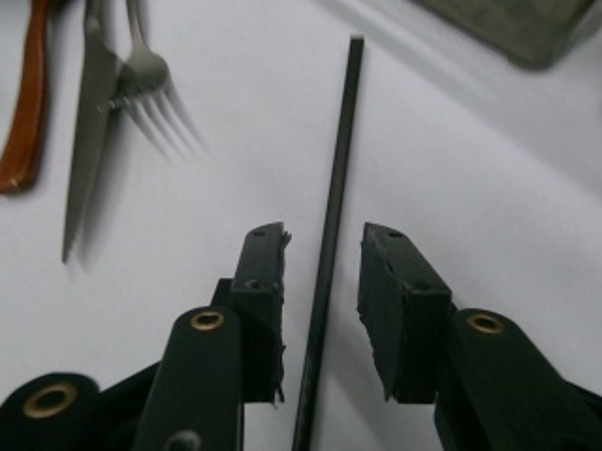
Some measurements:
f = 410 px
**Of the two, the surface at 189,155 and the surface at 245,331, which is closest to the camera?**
Pretty sure it's the surface at 245,331.

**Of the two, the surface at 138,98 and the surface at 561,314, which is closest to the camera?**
Pretty sure it's the surface at 561,314.

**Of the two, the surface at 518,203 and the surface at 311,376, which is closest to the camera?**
Pretty sure it's the surface at 311,376.

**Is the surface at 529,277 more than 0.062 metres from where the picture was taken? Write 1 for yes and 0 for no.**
1

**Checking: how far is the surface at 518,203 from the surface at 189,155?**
That's roughly 0.122 metres.

